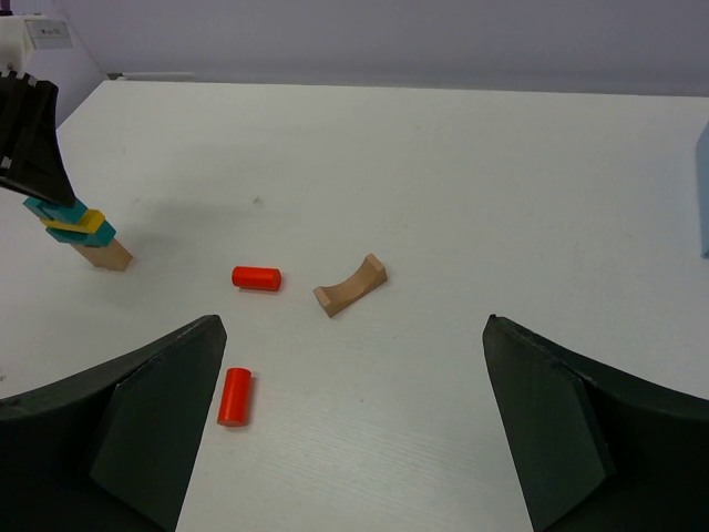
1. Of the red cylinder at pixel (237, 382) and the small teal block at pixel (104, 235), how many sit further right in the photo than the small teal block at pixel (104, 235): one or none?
One
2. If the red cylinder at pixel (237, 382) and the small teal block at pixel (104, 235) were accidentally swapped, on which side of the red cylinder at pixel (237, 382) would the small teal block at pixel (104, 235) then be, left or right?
Right
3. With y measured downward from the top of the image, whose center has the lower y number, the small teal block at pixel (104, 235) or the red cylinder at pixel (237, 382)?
The small teal block
